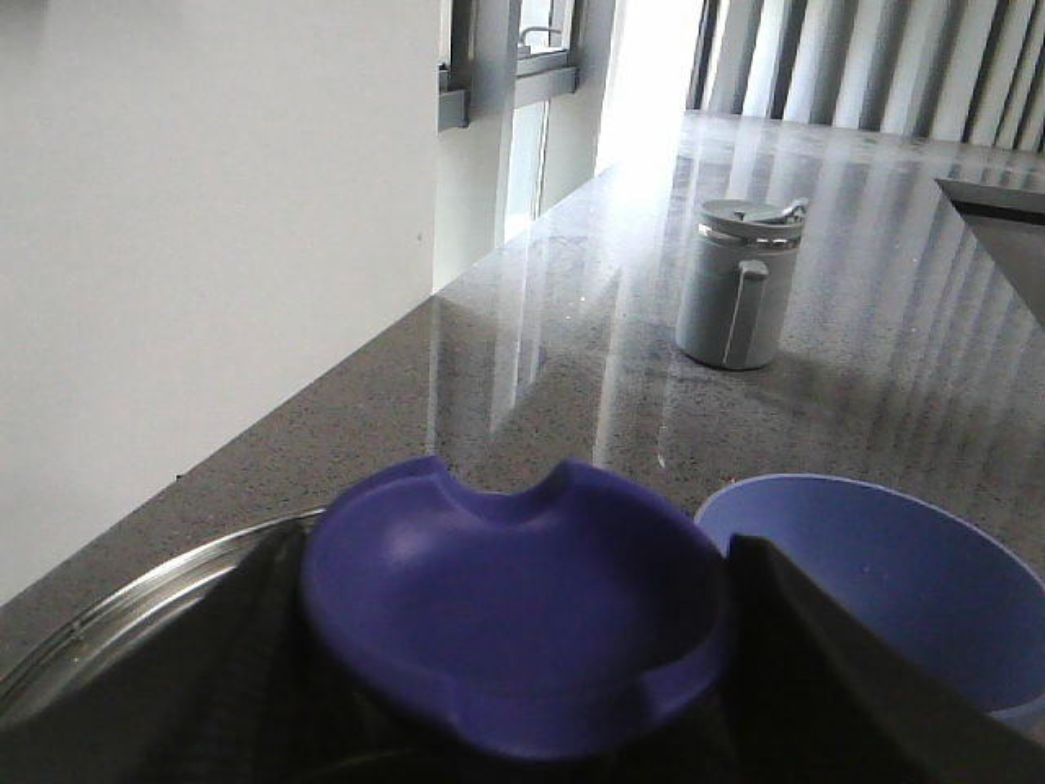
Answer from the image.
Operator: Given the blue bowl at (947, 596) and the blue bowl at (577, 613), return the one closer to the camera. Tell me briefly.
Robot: The blue bowl at (577, 613).
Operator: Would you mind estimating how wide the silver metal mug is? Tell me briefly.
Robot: Around 7.9 cm across.
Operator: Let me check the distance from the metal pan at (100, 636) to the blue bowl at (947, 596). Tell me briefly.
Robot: Around 34.0 cm.
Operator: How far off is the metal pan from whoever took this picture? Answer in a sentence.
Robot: I'd estimate 16.6 cm.
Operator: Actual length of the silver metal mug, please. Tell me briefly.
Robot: Around 13.8 cm, longest side.
